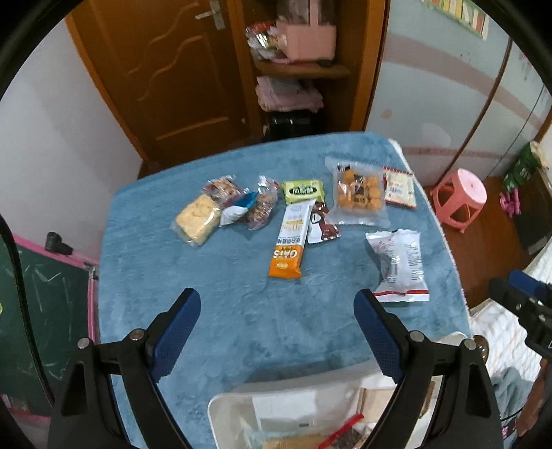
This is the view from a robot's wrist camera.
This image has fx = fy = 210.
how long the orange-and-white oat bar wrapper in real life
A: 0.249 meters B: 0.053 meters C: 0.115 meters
C
